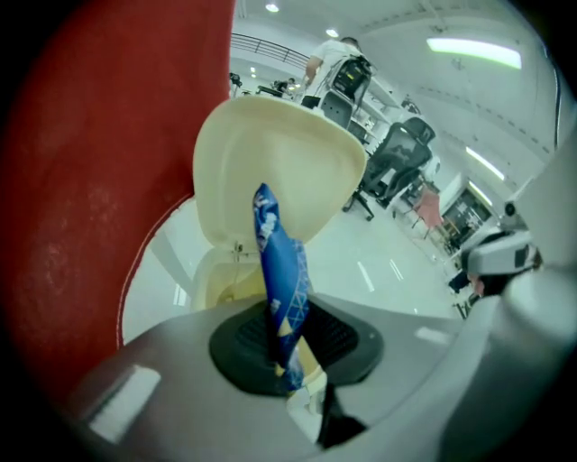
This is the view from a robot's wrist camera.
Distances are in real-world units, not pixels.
Kindly provide the distance between the point at (x=259, y=99) and the point at (x=248, y=108).
Answer: Approximately 10 mm.
Distance from camera to the point at (x=408, y=219) minus distance to the point at (x=183, y=198): what is it?
Answer: Depth difference is 2569 mm.
What is the distance between the camera and the point at (x=322, y=257)?
Answer: I'd estimate 883 mm.
Depth comparison between the point at (x=233, y=253) and the point at (x=259, y=99): which is farther?
Answer: The point at (x=233, y=253), it's more distant.
How much distance separates the camera from the point at (x=248, y=108)?
Answer: Roughly 78 mm from the viewpoint.
